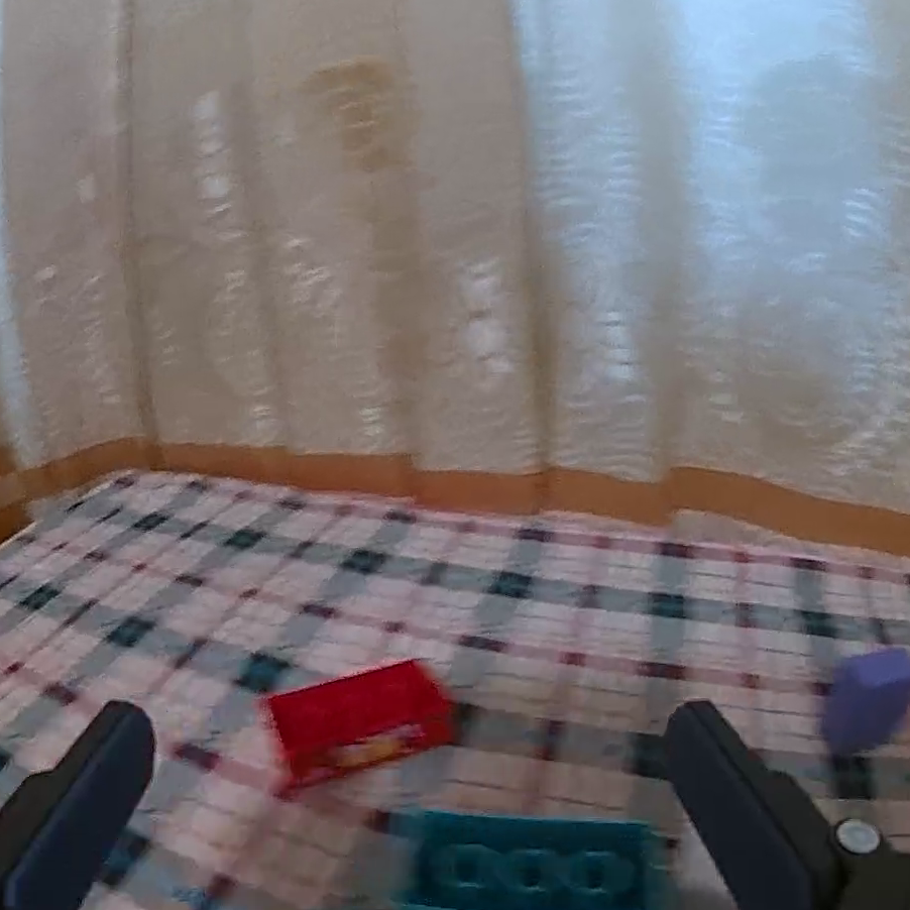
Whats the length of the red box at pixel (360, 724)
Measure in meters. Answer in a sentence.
Based on the photo, the length of the red box at pixel (360, 724) is estimated at 0.064 m.
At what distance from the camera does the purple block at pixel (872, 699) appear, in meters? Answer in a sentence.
In camera coordinates, the purple block at pixel (872, 699) has a depth of 0.179 m.
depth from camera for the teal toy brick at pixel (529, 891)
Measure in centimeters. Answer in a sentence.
From where the picture was taken, the teal toy brick at pixel (529, 891) is about 12.7 cm away.
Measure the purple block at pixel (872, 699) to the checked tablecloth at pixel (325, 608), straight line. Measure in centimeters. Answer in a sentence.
The distance of the purple block at pixel (872, 699) from the checked tablecloth at pixel (325, 608) is about 25.5 cm.
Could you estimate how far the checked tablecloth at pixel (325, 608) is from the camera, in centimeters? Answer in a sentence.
In this image, the depth of the checked tablecloth at pixel (325, 608) is roughly 30.9 cm.
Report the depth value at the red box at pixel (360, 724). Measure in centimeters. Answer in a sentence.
Along the camera's viewing axis, the red box at pixel (360, 724) is 20.7 cm out.
